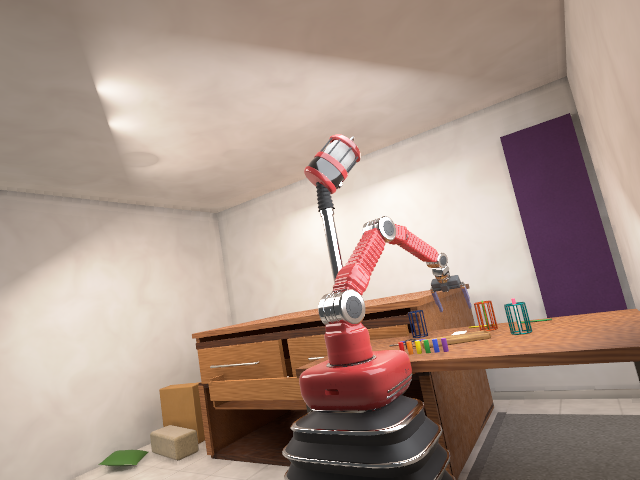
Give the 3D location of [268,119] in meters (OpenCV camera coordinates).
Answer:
(-0.375, -0.877, 2.814)

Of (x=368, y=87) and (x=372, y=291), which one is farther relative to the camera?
(x=372, y=291)

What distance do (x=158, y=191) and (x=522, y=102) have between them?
3414 millimetres

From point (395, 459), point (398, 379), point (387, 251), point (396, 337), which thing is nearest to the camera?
point (395, 459)

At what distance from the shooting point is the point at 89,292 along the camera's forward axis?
3565mm

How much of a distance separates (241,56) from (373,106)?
1176mm

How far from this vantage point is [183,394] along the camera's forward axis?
3.530 metres

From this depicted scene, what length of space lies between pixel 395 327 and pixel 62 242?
3068 mm

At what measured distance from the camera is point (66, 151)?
2745mm

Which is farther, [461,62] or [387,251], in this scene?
[387,251]

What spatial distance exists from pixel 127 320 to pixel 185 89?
2.517 metres

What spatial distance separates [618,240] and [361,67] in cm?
209.1

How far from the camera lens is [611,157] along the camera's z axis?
1973mm

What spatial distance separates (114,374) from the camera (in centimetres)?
358.0

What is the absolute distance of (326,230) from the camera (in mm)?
1562

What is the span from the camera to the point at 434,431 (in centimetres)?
122.8

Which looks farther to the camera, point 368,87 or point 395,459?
point 368,87

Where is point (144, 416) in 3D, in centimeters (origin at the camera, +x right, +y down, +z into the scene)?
(-168.7, 169.6, 371.8)

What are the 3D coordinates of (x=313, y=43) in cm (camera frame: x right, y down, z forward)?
(-3.5, -105.1, 206.9)

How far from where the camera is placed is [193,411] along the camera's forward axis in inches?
136.55

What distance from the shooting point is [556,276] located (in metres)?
2.953

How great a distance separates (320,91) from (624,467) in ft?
8.677

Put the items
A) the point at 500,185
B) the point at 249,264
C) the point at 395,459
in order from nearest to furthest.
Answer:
the point at 395,459
the point at 500,185
the point at 249,264
